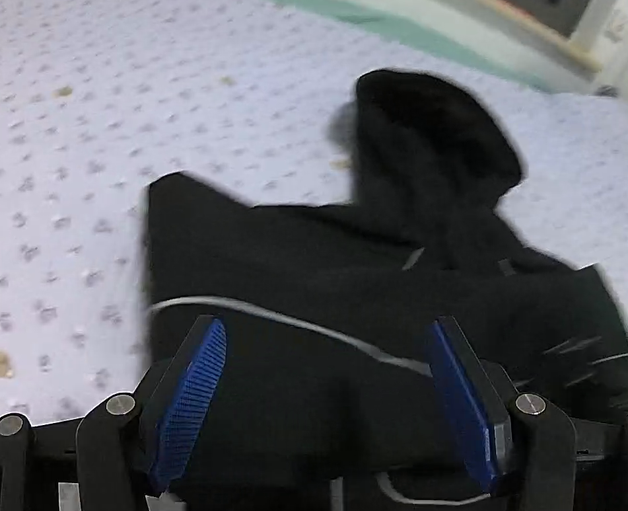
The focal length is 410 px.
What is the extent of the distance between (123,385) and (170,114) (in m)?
0.310

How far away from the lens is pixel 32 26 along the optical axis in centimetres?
42.6

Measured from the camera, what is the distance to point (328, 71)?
2.069ft

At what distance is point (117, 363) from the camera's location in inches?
9.47

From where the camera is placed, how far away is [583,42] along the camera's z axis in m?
0.872

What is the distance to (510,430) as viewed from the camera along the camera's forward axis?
7.1 centimetres

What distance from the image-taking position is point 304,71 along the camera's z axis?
0.600m

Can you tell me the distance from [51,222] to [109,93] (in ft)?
0.660

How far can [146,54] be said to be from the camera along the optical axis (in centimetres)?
47.5

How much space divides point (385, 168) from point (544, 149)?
0.493 m

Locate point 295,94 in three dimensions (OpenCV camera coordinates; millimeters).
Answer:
(-27, -225, 544)

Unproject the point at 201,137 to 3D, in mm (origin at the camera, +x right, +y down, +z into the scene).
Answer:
(-123, -126, 419)

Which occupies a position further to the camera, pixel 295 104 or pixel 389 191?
pixel 295 104

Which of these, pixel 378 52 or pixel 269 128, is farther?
pixel 378 52

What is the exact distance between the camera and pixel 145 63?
46.1 cm

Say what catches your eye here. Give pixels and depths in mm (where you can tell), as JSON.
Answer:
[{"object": "black hooded jacket", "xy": [339, 266]}, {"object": "bed", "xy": [8, 94], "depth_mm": 338}]

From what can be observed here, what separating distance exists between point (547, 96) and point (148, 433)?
105.5cm

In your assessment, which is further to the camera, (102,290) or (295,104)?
(295,104)
